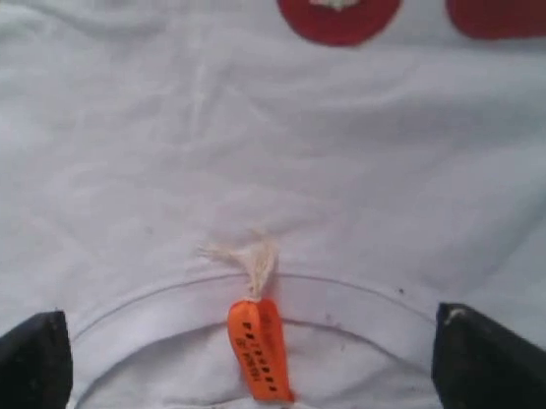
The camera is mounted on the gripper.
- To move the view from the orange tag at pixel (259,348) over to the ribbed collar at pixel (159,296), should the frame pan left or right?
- left
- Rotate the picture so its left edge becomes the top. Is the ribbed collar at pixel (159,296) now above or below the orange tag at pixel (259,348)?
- above
